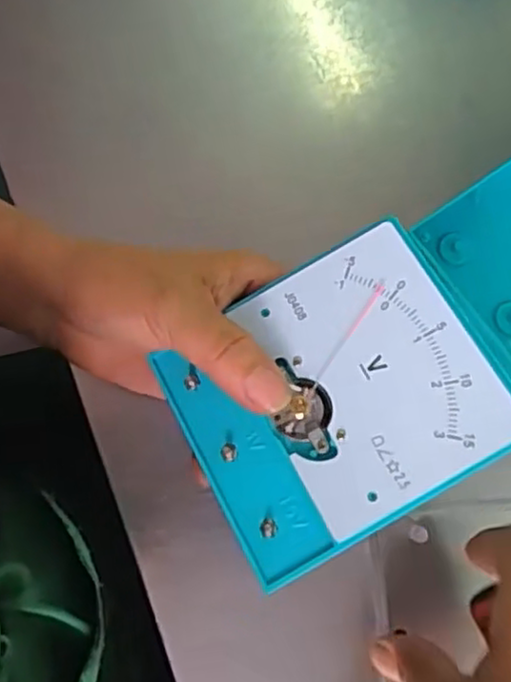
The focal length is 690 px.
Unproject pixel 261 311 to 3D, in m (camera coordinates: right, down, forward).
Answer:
(0.002, -0.013, 0.267)

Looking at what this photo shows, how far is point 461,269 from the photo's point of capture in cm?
33.1

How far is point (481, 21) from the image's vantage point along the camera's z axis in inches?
14.72

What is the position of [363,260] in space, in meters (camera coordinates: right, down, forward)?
(0.042, -0.033, 0.265)

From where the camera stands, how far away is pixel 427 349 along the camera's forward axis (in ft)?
0.840

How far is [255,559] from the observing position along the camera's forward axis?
25.6 cm

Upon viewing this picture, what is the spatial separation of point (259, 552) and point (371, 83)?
236mm

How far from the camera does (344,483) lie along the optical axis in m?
0.251

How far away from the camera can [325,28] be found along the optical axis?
1.162ft

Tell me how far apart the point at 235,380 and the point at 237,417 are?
1.9cm

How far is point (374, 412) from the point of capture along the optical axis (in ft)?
0.834

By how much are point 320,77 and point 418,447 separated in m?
0.203

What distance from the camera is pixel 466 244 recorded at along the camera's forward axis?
1.095 feet

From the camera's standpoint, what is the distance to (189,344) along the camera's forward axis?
25.5cm

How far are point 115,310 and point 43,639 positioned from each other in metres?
0.233

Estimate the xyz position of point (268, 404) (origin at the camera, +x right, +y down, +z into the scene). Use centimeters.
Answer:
(0.4, 2.1, 25.1)
